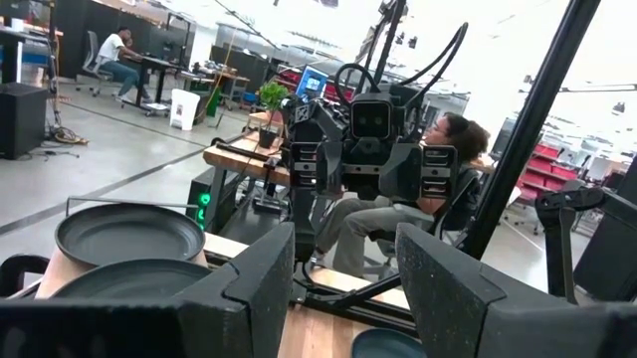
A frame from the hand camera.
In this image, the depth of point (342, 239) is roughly 212 centimeters.
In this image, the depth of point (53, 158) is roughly 304 centimeters.
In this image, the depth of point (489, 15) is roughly 438 centimeters.
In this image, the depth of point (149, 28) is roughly 501 centimeters.
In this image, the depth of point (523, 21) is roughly 426 centimeters.
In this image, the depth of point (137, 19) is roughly 497 centimeters.
